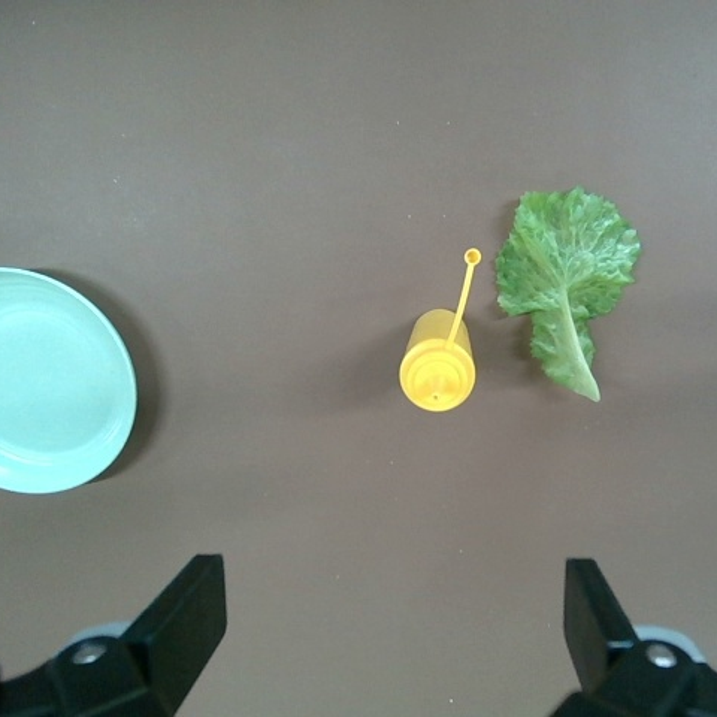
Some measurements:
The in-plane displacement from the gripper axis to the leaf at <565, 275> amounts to 11.6 centimeters right and 9.3 centimeters up.
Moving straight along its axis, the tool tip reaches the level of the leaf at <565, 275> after 31.3 centimeters.
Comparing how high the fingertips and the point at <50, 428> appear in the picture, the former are lower.
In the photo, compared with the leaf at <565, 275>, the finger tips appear lower.
